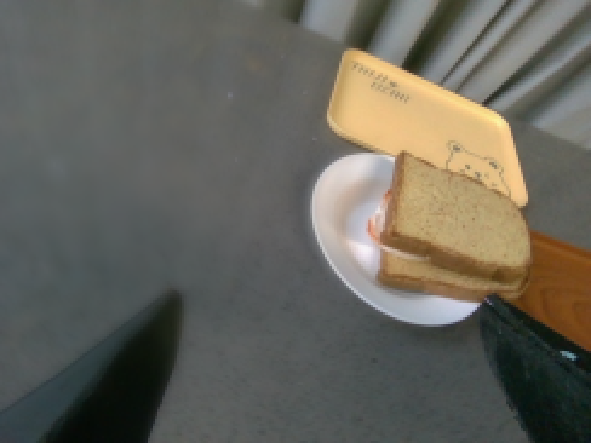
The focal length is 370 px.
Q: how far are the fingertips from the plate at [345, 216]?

286 mm

